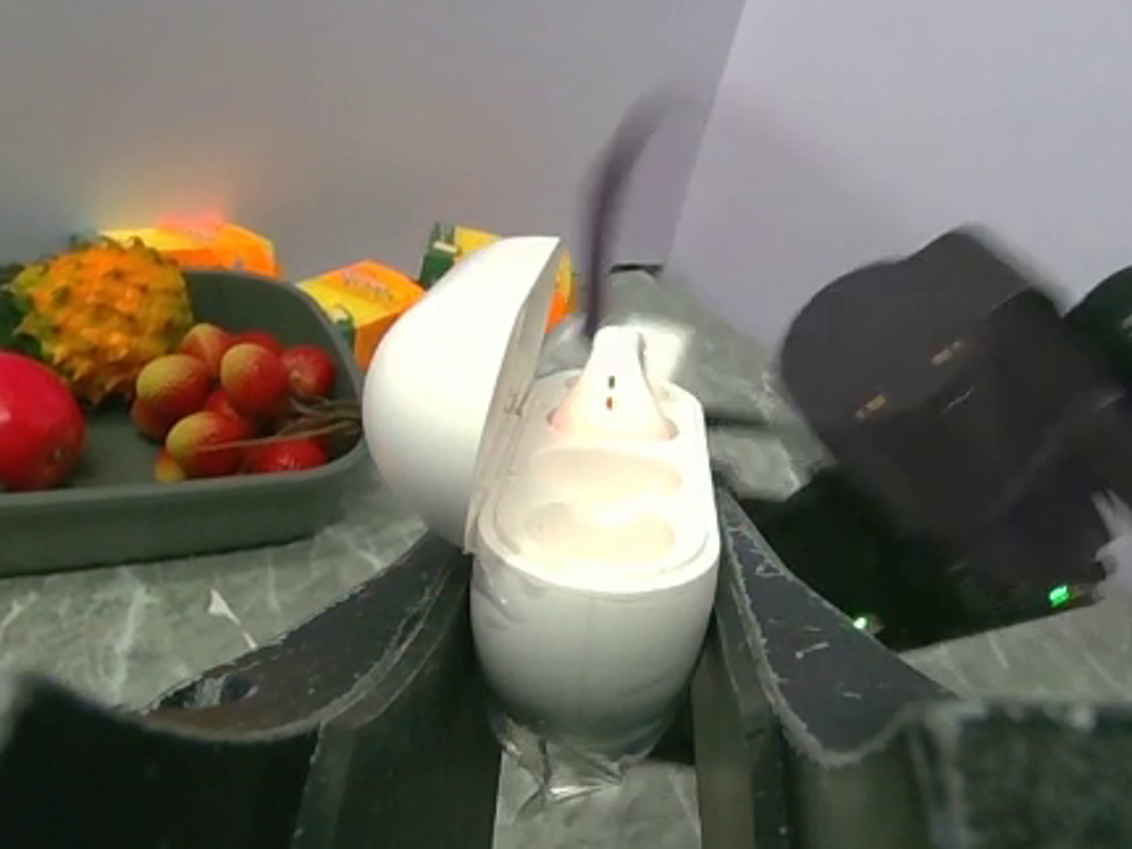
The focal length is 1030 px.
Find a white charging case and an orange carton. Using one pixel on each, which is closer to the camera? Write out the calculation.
White charging case: at (587, 532), depth ≈ 10.4 cm
Orange carton: at (208, 245), depth ≈ 76.9 cm
Depths: 10.4 < 76.9
Closer: white charging case
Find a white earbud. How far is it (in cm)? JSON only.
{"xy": [610, 403], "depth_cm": 12.5}
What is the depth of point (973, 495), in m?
0.26
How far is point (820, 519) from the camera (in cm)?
30.9
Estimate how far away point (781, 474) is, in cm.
82.8
